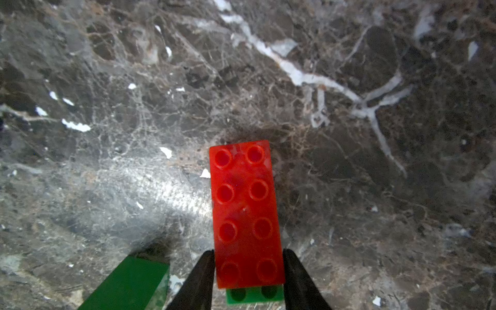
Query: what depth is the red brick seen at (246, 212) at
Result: Approx. 8.5 centimeters.
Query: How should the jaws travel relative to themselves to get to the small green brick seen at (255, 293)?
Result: Right 0.4 centimeters / down 0.7 centimeters / back 1.3 centimeters.
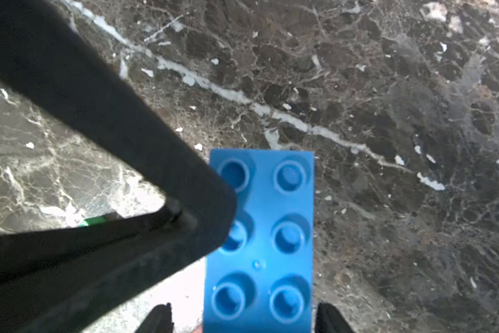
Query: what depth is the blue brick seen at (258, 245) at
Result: Approx. 8.4 centimeters.
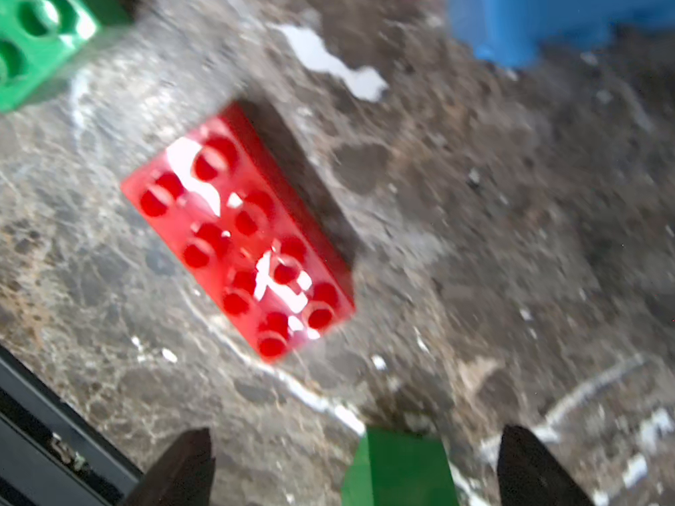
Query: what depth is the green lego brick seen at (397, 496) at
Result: Approx. 14.6 centimeters.
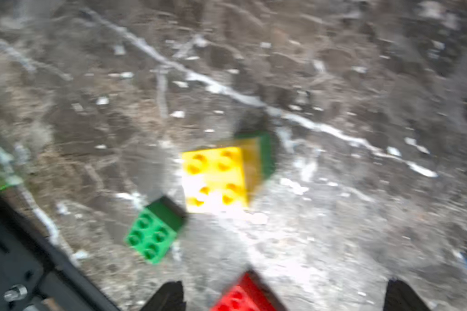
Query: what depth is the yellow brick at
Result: Approx. 18.7 centimeters.
